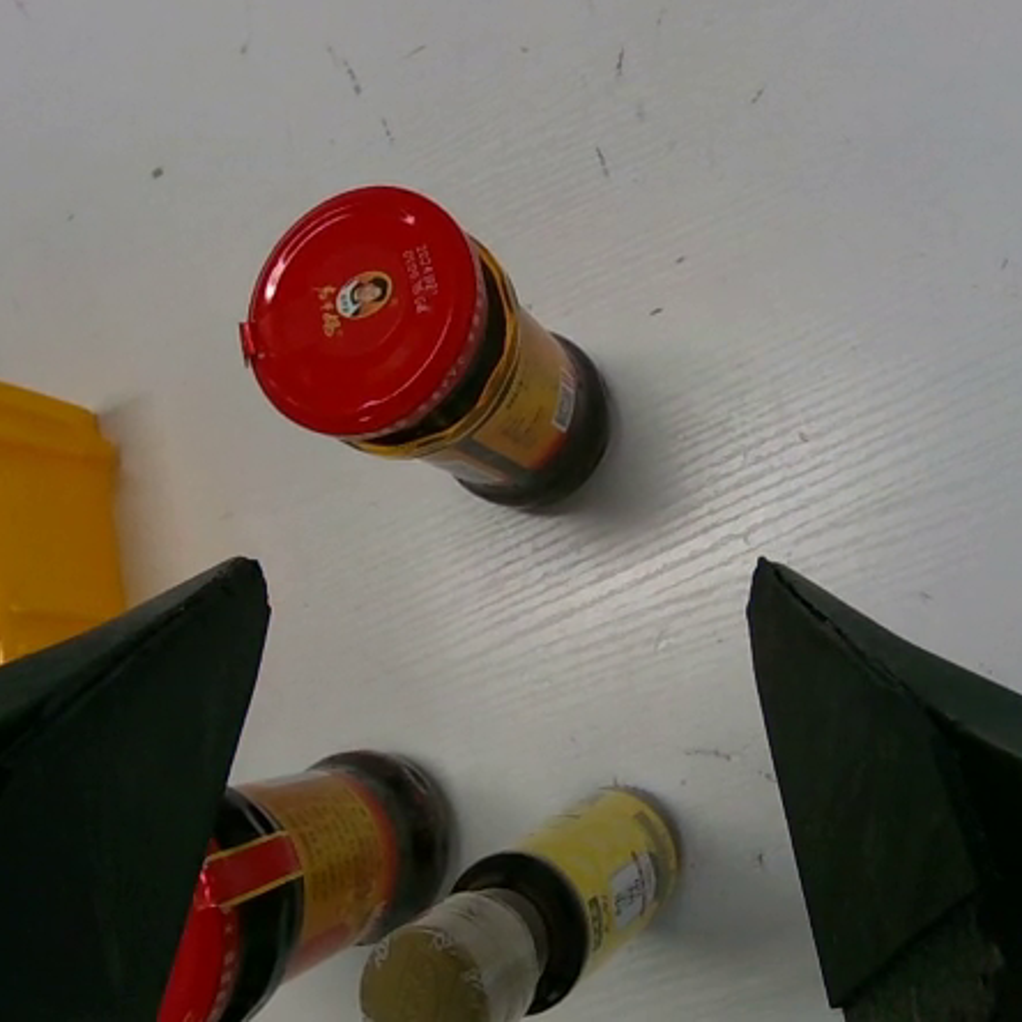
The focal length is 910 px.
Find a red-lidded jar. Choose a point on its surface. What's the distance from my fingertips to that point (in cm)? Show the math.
Where the fingertips would meet: pixel (505, 583), depth: about 14.9 cm
Red-lidded jar: pixel (392, 341), depth: about 21.9 cm
Ahead = object depth - fingertip depth = 21.9 - 14.9 = 7.0 cm
Right of the fingertips: about -3.0 cm
Down from the fingertips: about -5.1 cm
Distance = sqrt(ahead^2 + right^2 + down^2) = sqrt(7.0^2 + (-3.0)^2 + (-5.1)^2) = 9.2 cm
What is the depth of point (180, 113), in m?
0.44
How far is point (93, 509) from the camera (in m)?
0.40
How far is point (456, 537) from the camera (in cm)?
35.3
